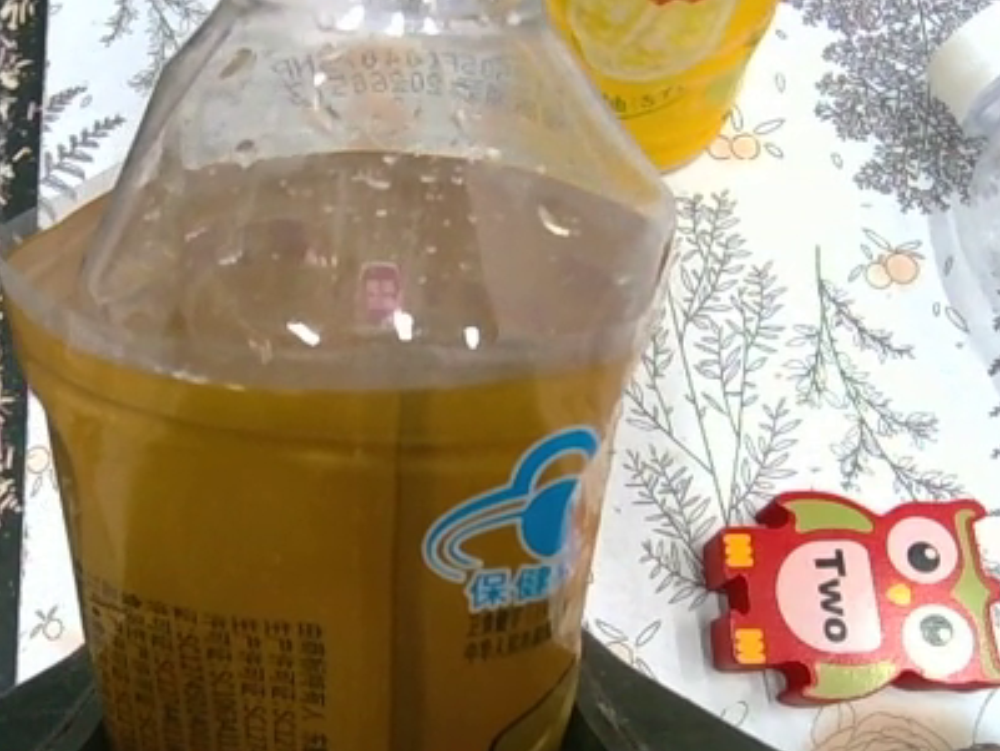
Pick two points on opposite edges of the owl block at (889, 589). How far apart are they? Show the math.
True size ≈ 6.6 cm
Edge pixels: (727, 606), (993, 579)
Size in the image = √((993 - 727)² + (606 - 579)²) = 267 px
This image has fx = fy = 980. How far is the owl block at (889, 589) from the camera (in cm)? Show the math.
Distance = focal length · true size / size in the image = 980 · 6.6 / 267 = 24.2 cm
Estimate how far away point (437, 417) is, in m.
0.067
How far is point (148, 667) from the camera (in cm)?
8.2
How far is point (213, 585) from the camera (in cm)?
7.5
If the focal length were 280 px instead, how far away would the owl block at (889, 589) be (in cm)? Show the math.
Distance = focal length · true size / size in the image = 280 · 6.6 / 267 = 6.9 cm
